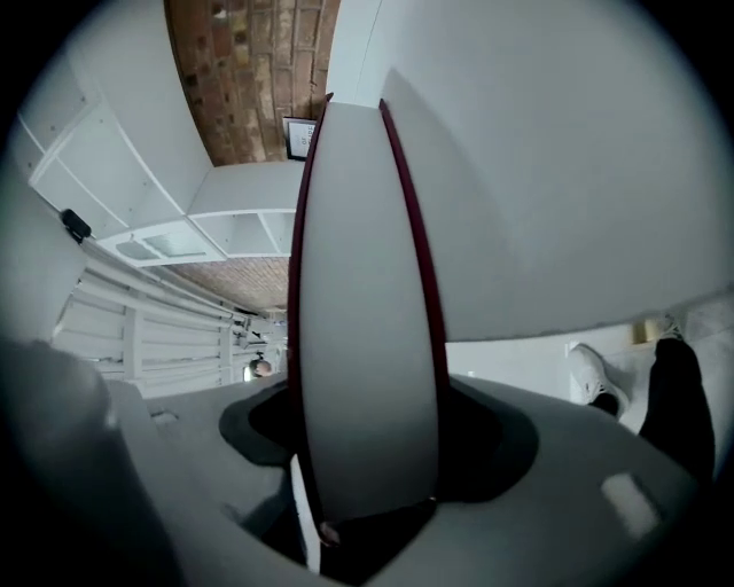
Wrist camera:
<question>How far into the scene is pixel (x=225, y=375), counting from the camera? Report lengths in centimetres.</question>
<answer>236.2 cm.</answer>
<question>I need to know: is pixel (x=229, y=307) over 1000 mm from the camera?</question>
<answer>Yes.</answer>
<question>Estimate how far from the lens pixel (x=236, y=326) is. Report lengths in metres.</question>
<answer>2.579 m.</answer>
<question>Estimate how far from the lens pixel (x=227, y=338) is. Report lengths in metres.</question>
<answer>2.567 m.</answer>
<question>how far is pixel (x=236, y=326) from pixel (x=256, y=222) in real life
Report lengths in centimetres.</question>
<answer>282.9 cm.</answer>
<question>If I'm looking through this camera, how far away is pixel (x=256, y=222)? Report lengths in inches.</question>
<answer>26.7 in.</answer>
